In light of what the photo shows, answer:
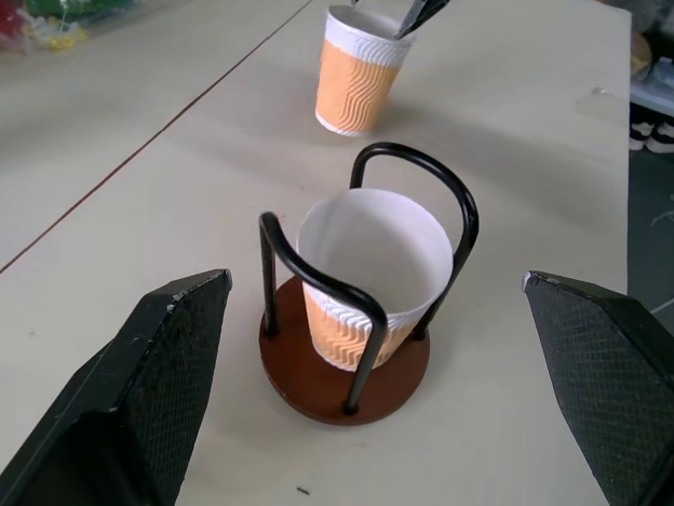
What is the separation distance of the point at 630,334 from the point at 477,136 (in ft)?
1.192

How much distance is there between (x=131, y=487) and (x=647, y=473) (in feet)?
0.252

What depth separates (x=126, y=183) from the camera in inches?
12.73

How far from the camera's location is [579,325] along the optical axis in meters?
0.080

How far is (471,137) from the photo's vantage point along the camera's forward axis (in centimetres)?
39.6

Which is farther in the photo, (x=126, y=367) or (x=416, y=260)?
(x=416, y=260)

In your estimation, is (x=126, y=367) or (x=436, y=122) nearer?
(x=126, y=367)

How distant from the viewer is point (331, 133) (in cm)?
38.0

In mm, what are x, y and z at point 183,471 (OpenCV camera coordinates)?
(-27, 39, 75)

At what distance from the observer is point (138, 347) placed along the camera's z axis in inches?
2.56

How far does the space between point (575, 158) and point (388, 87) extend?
19.5cm

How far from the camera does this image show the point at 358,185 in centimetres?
21.6

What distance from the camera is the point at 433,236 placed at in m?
0.202

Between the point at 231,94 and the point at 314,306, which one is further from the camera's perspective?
the point at 231,94

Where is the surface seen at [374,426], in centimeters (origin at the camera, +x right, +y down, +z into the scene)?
(2.1, 9.7, 23.6)

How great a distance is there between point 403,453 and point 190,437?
18.0cm

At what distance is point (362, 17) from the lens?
1.076ft
